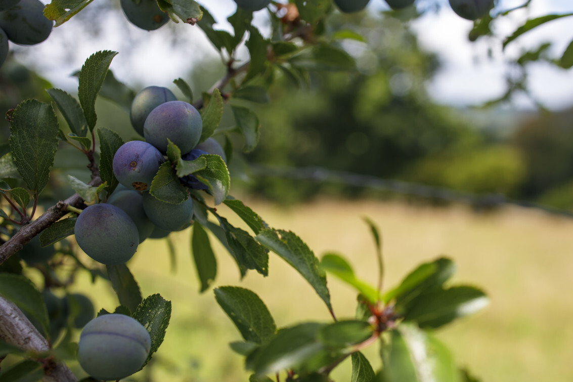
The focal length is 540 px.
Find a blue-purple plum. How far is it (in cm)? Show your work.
Position in the image: (113, 347)
Edge pixels: (76, 357), (149, 336)
Span in pixels = sqrt((149 - 76)^2 + (357 - 336)^2) = 76 px
Actual span ≈ 2.5 cm
Depth = focal length * actual span / span in pixels = 540 * 2.5 / 76 = 17.8 cm
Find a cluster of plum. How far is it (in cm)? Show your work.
Position in the image: (138, 176)
Edge pixels: (103, 262), (183, 102)
Span in pixels = sqrt((183 - 103)^2 + (262 - 102)^2) = 179 px
Actual span ≈ 7.0 cm
Depth = focal length * actual span / span in pixels = 540 * 7.0 / 179 = 21.1 cm
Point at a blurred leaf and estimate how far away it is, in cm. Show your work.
Position in the image: (34, 142)
Edge pixels: (32, 99), (36, 194)
Span in pixels = sqrt((36 - 32)^2 + (194 - 99)^2) = 95 px
Actual span ≈ 3.7 cm
Depth = focal length * actual span / span in pixels = 540 * 3.7 / 95 = 21.0 cm
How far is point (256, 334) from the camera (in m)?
0.204
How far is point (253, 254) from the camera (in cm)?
22.7
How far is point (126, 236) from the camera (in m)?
0.207
